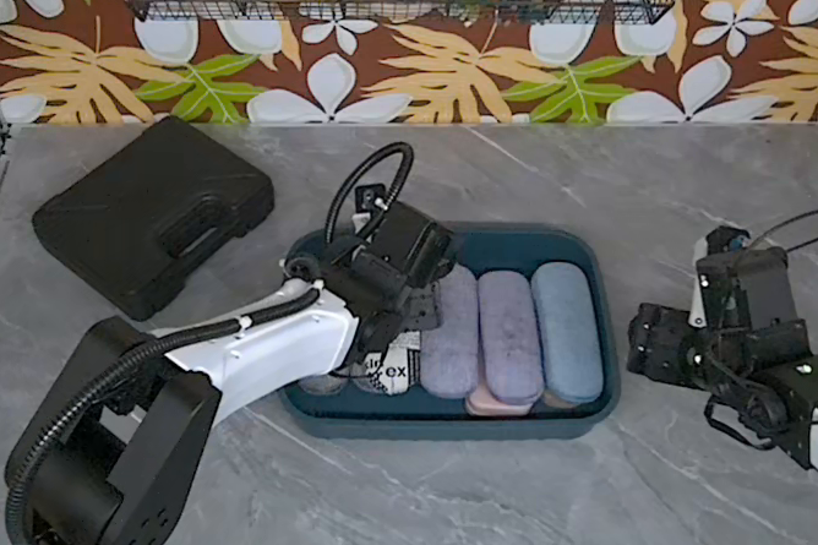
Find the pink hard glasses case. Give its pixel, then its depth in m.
(483, 402), 0.935 m
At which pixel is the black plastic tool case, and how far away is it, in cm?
(152, 208), 107.0 cm
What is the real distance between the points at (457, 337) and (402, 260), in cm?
22.0
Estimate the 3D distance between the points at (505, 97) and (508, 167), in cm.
10.4
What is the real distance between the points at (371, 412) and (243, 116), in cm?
50.8
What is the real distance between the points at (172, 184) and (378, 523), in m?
0.468
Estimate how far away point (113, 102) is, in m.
1.237
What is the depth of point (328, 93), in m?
1.230
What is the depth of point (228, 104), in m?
1.249
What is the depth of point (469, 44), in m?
1.167
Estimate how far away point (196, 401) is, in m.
0.508
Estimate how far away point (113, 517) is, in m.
0.505
